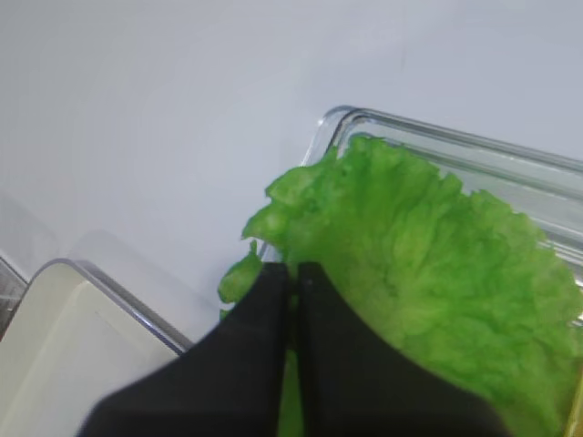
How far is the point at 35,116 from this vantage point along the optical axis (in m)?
0.385

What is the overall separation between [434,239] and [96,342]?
227 millimetres

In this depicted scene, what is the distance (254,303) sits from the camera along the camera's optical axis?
93mm

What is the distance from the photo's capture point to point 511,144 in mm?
198

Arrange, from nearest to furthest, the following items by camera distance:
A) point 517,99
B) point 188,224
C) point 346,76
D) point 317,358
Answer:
point 317,358
point 517,99
point 346,76
point 188,224

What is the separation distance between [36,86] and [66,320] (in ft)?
0.723

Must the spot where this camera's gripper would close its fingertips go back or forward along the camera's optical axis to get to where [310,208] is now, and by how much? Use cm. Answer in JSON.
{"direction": "forward", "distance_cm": 2.0}

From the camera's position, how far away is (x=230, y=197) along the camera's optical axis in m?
0.267

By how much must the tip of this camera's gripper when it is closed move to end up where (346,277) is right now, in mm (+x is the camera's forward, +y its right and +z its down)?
(26, 18, -1)

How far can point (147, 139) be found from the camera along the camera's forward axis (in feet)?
1.029

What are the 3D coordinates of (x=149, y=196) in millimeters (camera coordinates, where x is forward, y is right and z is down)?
(299, -97, -6)

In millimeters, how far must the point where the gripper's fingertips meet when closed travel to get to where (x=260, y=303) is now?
31

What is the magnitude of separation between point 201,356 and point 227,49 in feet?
0.866

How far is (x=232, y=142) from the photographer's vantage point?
0.277 metres

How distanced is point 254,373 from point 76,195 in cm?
31.2

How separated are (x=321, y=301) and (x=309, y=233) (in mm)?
48

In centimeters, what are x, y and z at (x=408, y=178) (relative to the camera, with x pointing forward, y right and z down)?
(16.1, 4.1, -0.9)

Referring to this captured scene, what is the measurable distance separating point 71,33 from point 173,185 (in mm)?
207

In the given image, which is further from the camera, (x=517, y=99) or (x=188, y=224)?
(x=188, y=224)

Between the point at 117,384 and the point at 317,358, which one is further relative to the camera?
the point at 117,384

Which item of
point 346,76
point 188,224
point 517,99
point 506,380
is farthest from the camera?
point 188,224

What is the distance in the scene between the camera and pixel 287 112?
10.40 inches

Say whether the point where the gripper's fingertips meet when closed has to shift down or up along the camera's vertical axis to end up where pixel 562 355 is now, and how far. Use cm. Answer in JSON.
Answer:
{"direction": "down", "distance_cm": 2.5}

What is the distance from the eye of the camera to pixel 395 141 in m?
0.162

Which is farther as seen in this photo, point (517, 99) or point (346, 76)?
point (346, 76)

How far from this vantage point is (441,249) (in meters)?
0.162

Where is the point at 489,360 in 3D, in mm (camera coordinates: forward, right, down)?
(153, 67, 53)
